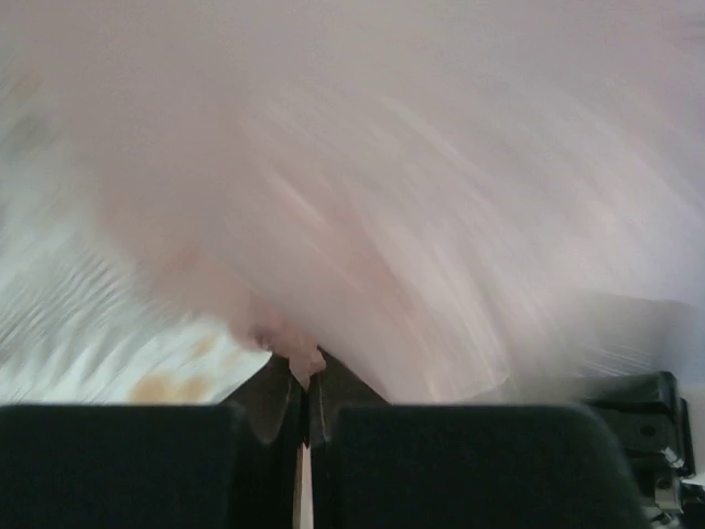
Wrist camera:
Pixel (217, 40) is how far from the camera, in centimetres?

30.7 cm.

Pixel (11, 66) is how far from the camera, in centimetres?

21.9 cm.

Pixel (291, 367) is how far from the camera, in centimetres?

10.5 cm.

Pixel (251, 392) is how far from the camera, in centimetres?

9.0 cm.

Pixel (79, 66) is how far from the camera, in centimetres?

24.4 cm.

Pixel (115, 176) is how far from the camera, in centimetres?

27.5 cm.

